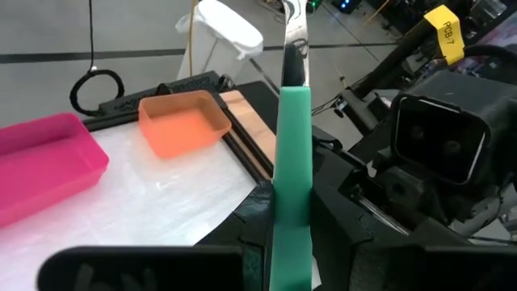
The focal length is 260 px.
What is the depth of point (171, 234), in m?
0.485
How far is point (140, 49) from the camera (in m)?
2.017
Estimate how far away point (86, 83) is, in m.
1.511
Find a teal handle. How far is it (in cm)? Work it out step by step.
Position in the image: (292, 255)
Edge pixels: (275, 188), (311, 188)
Size in the image = 311 − 275 = 36 px
Actual size ≈ 1.3 cm
Distance from the camera = focal length × actual size / size in the image = 260 × 1.3 / 36 = 9.4 cm
